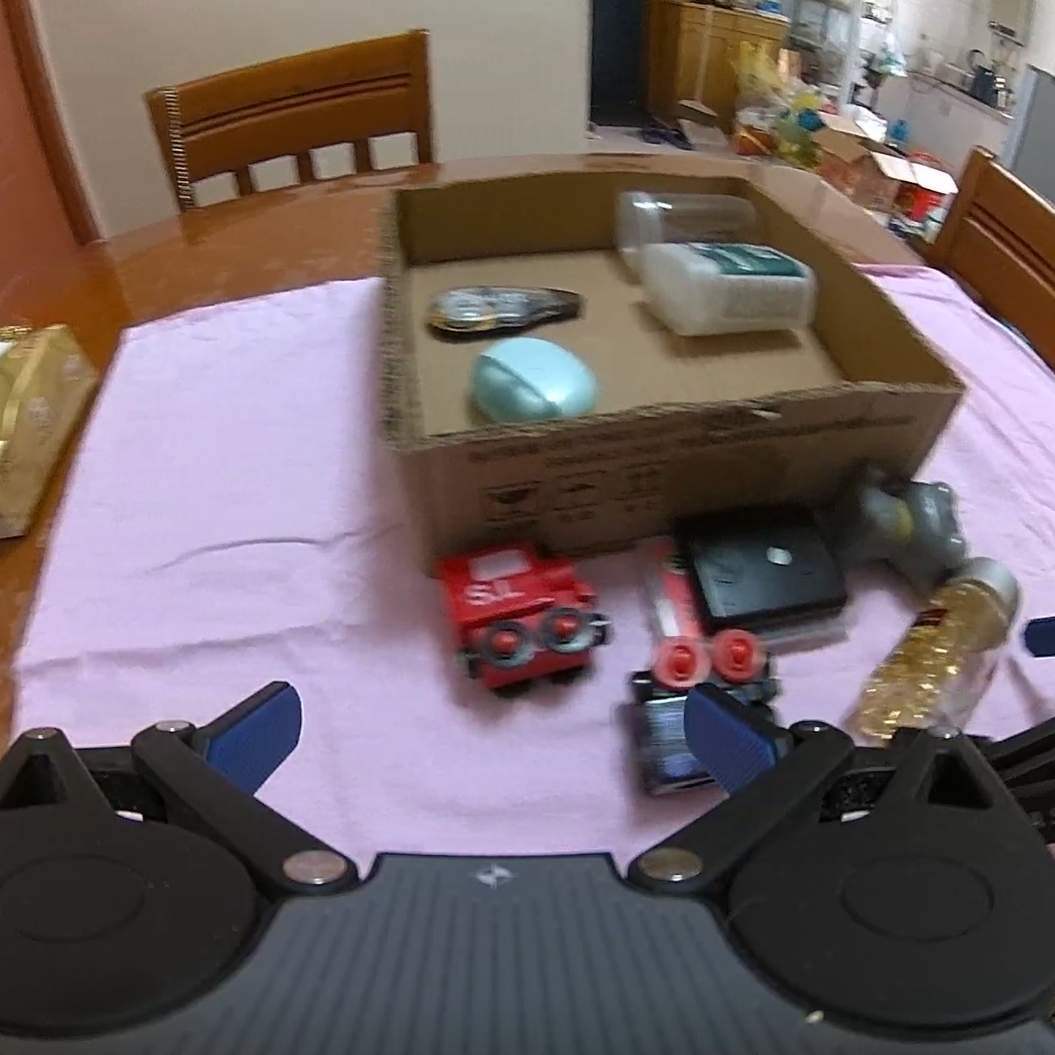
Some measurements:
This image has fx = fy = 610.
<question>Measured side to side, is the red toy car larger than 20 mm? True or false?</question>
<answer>true</answer>
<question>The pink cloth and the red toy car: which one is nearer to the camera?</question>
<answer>the red toy car</answer>
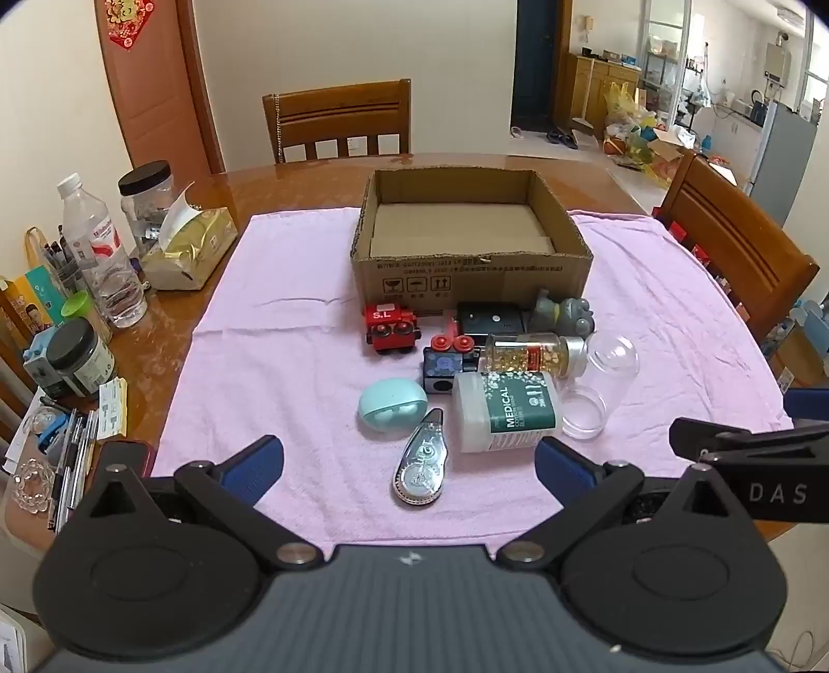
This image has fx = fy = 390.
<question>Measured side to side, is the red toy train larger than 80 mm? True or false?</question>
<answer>false</answer>
